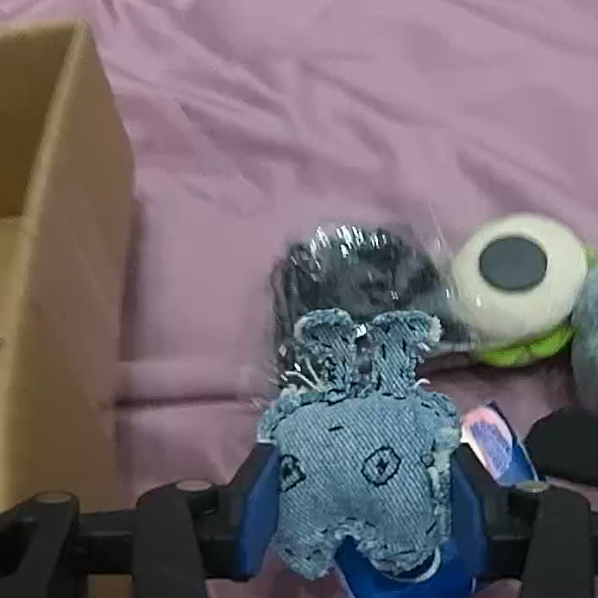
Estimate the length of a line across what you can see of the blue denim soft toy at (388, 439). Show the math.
True size ~ 4.1 cm
Opposite edges: (275, 446), (458, 436)
Size in the image = sqrt((458 - 275)**2 + (446 - 436)**2) = 183 px
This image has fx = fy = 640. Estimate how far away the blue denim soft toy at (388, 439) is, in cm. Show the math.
Distance from the camera = focal length * true size / size in the image = 640 * 4.1 / 183 = 14.3 cm
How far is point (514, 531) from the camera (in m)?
0.096
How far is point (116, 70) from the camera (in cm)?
29.9
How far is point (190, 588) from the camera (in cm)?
7.1
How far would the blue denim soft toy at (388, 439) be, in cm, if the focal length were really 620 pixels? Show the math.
Distance from the camera = focal length * true size / size in the image = 620 * 4.1 / 183 = 13.9 cm
